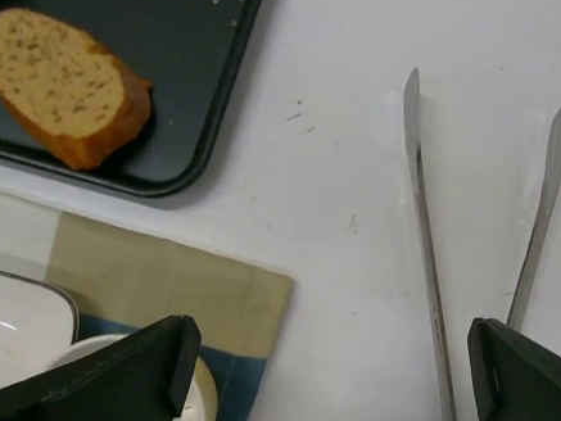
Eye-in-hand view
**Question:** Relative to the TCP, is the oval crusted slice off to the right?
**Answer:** Nope

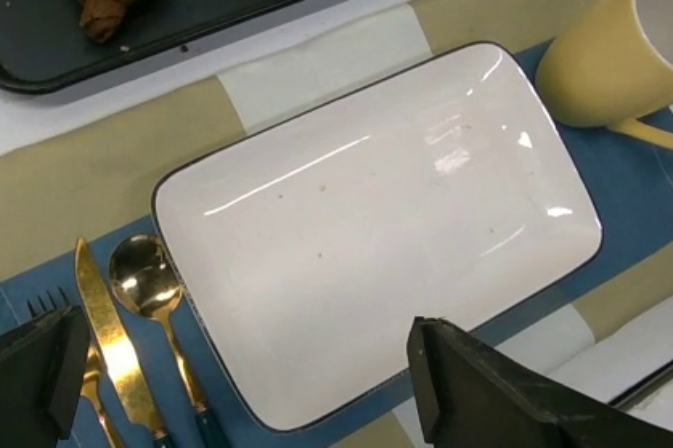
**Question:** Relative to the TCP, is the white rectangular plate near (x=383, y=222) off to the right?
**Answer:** Yep

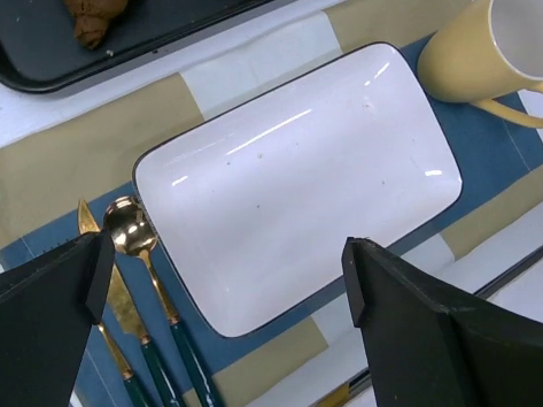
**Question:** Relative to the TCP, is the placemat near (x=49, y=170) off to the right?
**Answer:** Nope

